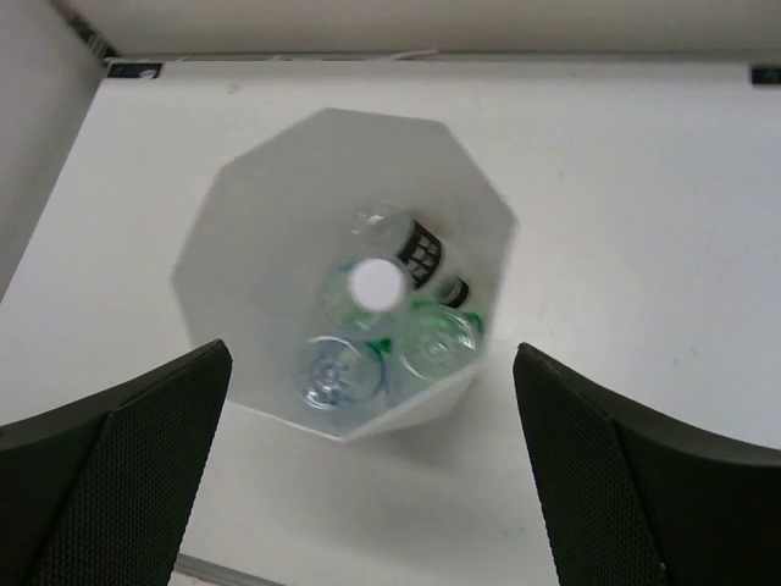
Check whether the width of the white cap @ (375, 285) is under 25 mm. Nope.
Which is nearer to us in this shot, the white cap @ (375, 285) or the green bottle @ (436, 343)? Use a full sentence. Measured from the camera, the closer of the white cap @ (375, 285) and the green bottle @ (436, 343) is the white cap.
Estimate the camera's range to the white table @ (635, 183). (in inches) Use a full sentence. The distance between the lens and the white table @ (635, 183) is 22.3 in.
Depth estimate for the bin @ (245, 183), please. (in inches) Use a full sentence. From where the picture was taken, the bin @ (245, 183) is about 12.7 in away.
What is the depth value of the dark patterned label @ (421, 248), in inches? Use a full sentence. From where the picture was taken, the dark patterned label @ (421, 248) is about 15.0 in away.
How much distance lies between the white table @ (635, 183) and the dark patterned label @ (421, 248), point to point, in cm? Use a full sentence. Measured in 3D, the distance from the white table @ (635, 183) to the dark patterned label @ (421, 248) is 34.1 cm.
